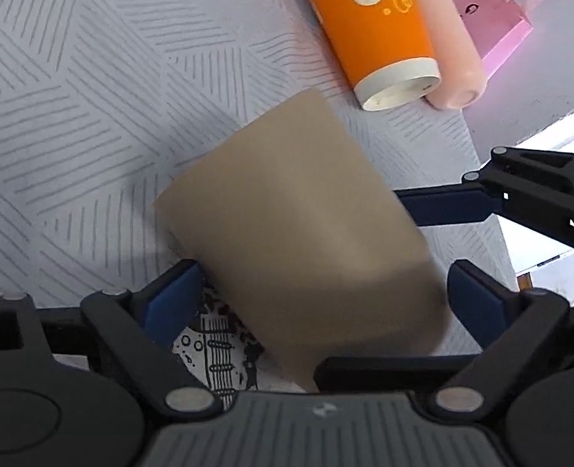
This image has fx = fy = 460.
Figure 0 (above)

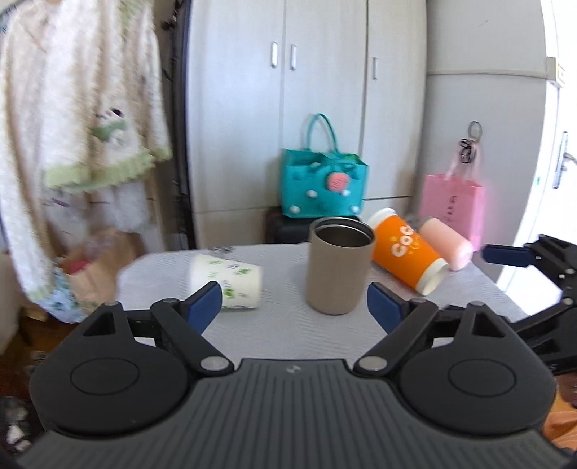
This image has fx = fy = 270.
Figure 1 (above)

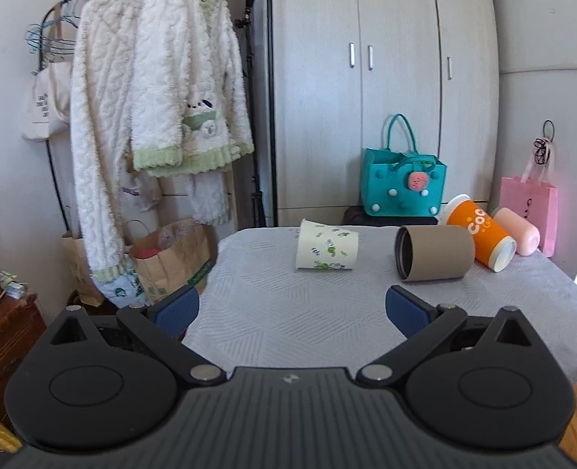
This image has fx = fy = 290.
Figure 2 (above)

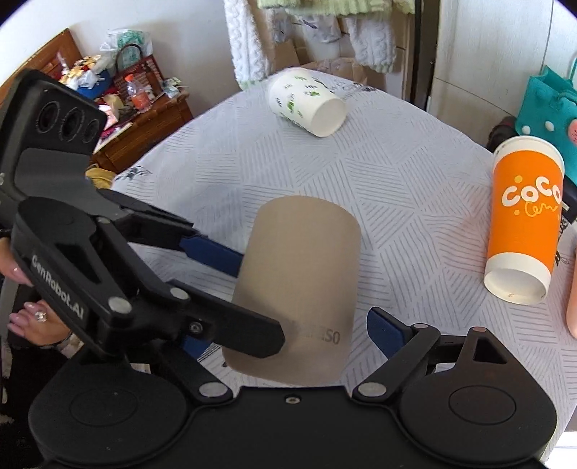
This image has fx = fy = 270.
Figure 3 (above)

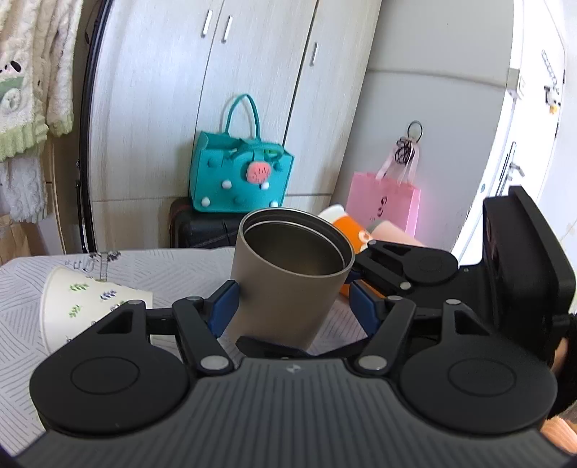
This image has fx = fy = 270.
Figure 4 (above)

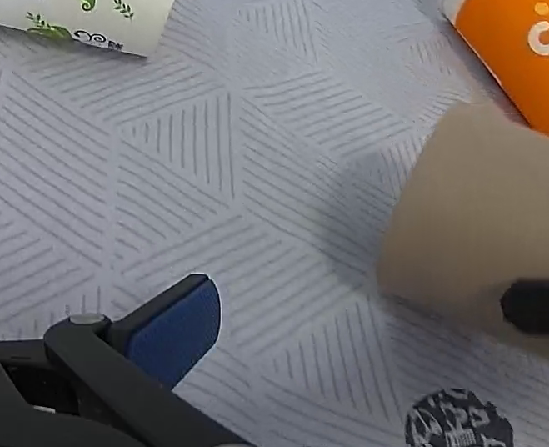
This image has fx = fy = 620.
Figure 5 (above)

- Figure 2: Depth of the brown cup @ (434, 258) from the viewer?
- That's 13.4 inches.
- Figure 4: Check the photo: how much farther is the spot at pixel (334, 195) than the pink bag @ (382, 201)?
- It's 12.5 inches deeper.
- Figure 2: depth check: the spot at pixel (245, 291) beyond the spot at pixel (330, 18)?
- No.
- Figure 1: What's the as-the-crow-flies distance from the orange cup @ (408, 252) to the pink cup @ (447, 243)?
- The distance is about 4.4 inches.
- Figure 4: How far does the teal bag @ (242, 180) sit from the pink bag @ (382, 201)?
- About 21.0 inches.
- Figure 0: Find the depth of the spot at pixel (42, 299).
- 5.4 inches or so.
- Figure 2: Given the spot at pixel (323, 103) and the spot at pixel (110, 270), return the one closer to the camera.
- I'd say the spot at pixel (110, 270).
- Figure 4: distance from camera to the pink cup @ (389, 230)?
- I'd estimate 15.0 inches.
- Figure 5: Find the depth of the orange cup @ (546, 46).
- 12.1 inches.
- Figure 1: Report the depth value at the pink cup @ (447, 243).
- Around 16.0 inches.
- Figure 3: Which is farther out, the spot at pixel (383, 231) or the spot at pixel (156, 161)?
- The spot at pixel (156, 161), I'd say.
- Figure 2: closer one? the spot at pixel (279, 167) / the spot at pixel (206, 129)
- That would be the spot at pixel (206, 129).
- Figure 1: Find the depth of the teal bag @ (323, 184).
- Approximately 34.7 inches.
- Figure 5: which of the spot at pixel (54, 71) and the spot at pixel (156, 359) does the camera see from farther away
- That's the spot at pixel (54, 71).
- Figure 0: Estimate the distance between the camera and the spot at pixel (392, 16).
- 10.4 inches from the camera.
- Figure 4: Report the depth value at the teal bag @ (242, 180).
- The camera is 29.7 inches from the teal bag @ (242, 180).
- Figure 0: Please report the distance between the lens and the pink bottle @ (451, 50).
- Maybe 13.6 inches.
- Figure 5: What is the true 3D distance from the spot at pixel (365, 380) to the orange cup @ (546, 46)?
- Looks like 8.5 inches.
